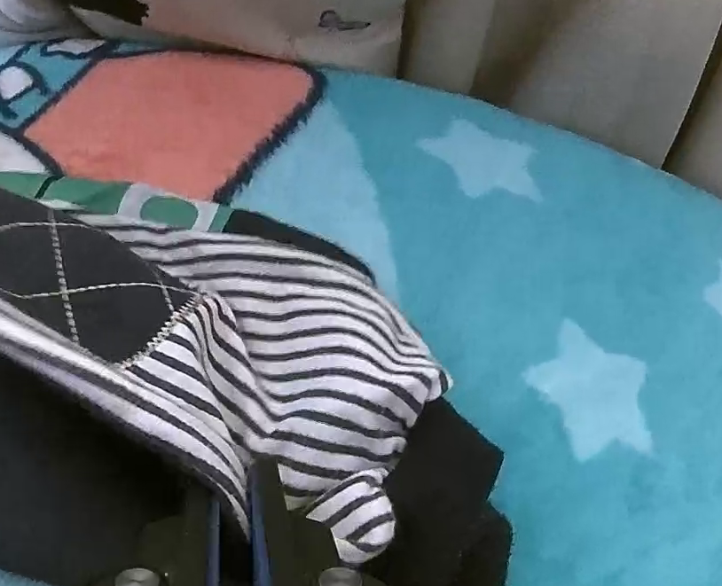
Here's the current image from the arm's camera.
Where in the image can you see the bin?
I'd need a view that shows the bin, and this one doesn't.
how far away is the spot at pixel x=388, y=390 from the camera in this shot
It's about 14.5 centimeters away.
distance the spot at pixel x=419, y=5 and the spot at pixel x=57, y=11
Somewhere around 21.6 centimeters.
